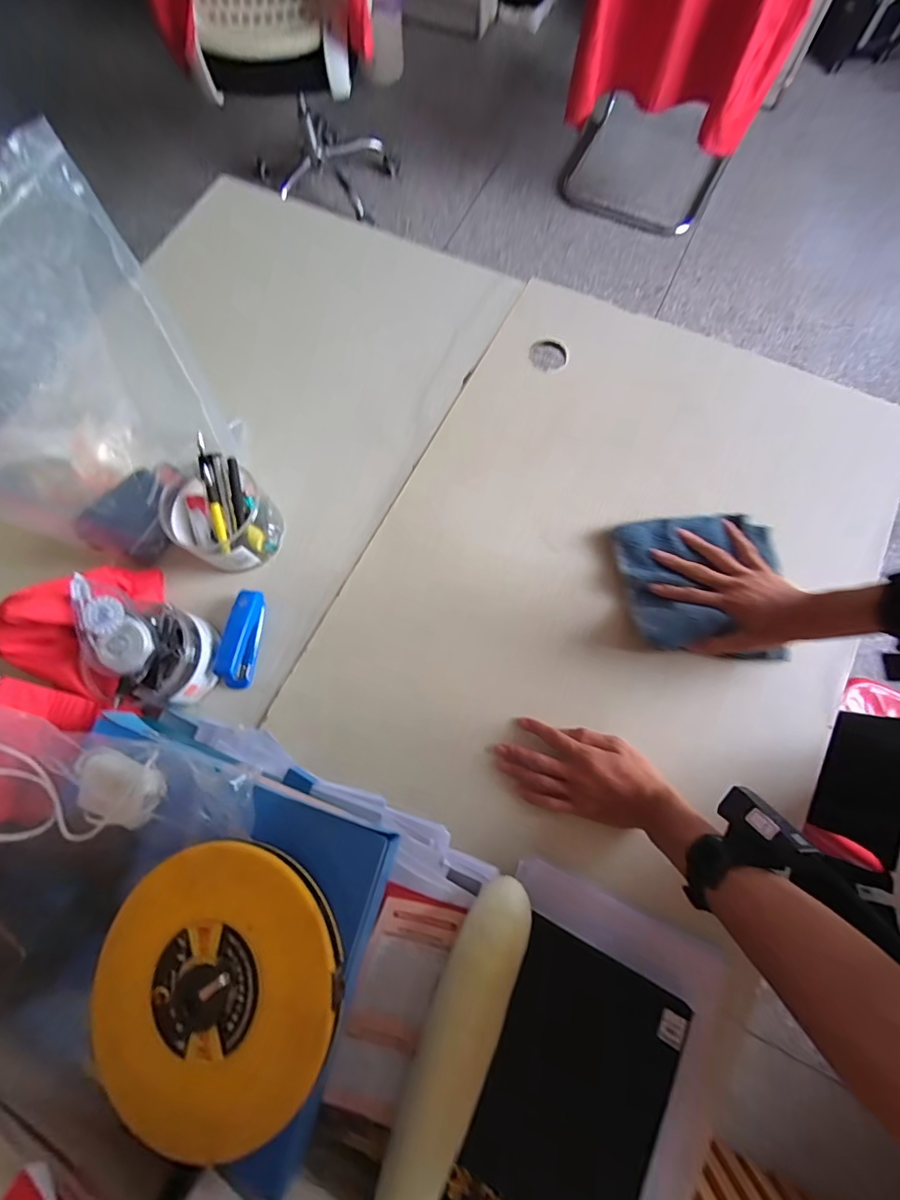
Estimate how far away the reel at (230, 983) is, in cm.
33.3
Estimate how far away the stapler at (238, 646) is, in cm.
57.7
